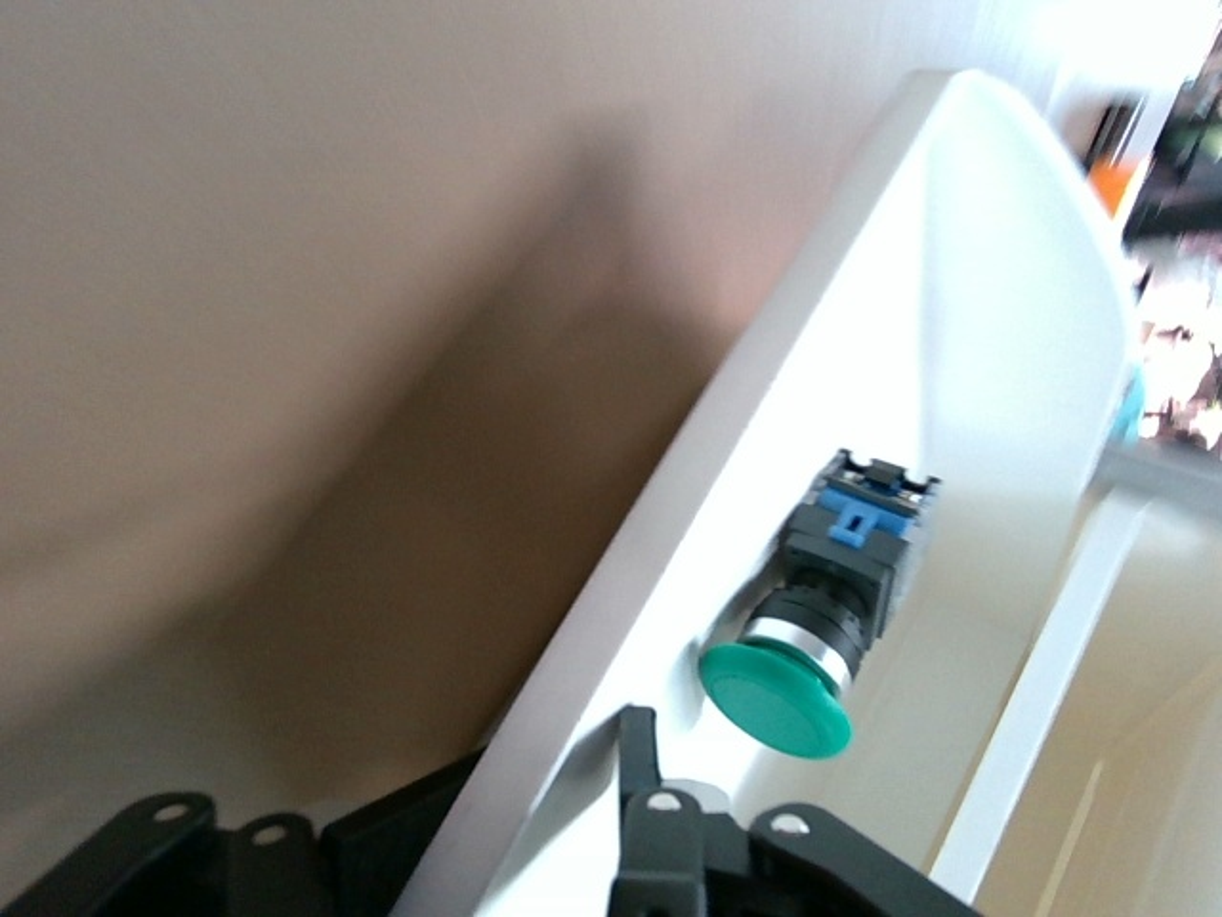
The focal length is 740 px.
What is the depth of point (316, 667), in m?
0.20
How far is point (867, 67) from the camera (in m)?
0.31
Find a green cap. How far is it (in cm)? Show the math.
Position in the image: (774, 696)
Opposite edges: (701, 659), (850, 733)
Apparent size = sqrt((850 - 701)^2 + (733 - 659)^2) = 166 px
Physical size ≈ 4.0 cm
Distance = focal length * physical size / apparent size = 740 * 4.0 / 166 = 17.8 cm
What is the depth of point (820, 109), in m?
0.29
